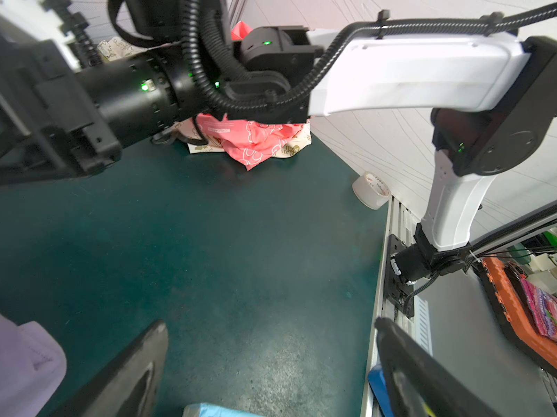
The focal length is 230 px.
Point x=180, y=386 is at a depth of 23.1 centimetres.
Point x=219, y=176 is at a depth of 41.6 centimetres.
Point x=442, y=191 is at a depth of 35.6 centimetres.
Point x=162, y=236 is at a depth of 30.1 centimetres.
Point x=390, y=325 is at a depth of 8.9 centimetres.
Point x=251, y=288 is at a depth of 33.0 centimetres.
